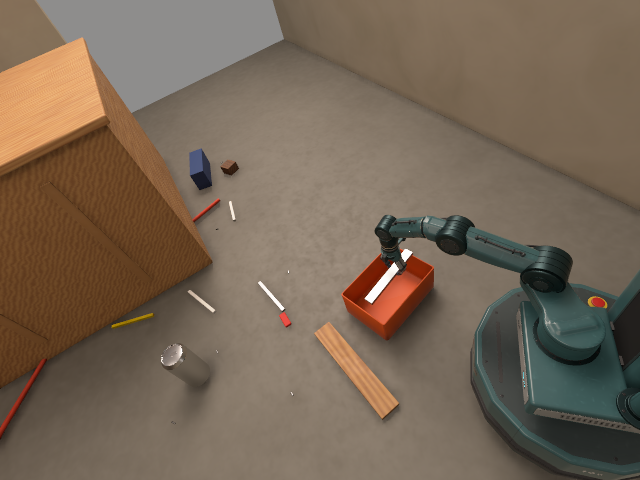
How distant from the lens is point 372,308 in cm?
149.8

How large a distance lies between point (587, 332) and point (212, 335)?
1.373 m

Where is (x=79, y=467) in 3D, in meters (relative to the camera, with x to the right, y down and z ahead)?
(-0.925, 0.875, 1.365)

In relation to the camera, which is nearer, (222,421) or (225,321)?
(222,421)

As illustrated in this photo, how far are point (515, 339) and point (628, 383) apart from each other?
0.898ft

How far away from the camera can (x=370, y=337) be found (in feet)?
4.668

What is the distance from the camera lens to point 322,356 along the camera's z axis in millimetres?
1419

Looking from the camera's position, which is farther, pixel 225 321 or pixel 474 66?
pixel 474 66

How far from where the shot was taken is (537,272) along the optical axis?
87.9 centimetres

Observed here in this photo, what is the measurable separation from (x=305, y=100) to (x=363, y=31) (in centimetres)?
63.7

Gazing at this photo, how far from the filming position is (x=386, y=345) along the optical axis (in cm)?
138.6

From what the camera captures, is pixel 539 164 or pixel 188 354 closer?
pixel 188 354

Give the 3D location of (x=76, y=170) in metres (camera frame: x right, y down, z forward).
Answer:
(-0.899, -0.256, 1.310)

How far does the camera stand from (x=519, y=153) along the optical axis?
188.2cm

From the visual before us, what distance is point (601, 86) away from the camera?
1.369 m

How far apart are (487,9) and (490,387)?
160.4 centimetres

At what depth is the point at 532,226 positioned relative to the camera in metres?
1.575

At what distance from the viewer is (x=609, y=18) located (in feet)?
4.044

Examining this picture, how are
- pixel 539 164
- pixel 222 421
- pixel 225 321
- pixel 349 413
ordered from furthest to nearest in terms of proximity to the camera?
pixel 539 164 → pixel 225 321 → pixel 222 421 → pixel 349 413

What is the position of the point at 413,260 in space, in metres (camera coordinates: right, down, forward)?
(0.388, 0.085, 1.474)

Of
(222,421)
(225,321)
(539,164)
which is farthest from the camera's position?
(539,164)

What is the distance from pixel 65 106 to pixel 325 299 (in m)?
1.303

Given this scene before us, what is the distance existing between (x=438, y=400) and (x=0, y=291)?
173.9 centimetres
